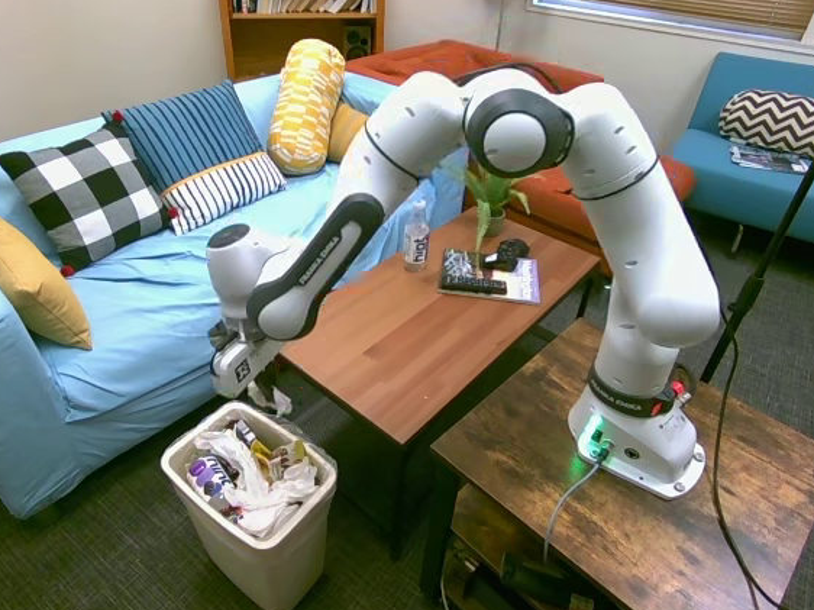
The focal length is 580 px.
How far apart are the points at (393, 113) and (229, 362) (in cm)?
45.6
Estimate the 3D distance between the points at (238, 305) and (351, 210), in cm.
26.8
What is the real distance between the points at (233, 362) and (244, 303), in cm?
9.9
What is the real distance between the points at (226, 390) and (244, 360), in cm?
5.4
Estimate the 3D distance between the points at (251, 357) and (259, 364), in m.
0.027
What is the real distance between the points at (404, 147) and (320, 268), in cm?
19.3
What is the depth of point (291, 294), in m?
0.785
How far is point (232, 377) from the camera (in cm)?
91.6
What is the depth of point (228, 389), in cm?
91.9
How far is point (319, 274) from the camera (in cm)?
77.6
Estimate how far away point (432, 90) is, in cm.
71.2
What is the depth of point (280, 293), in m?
0.785
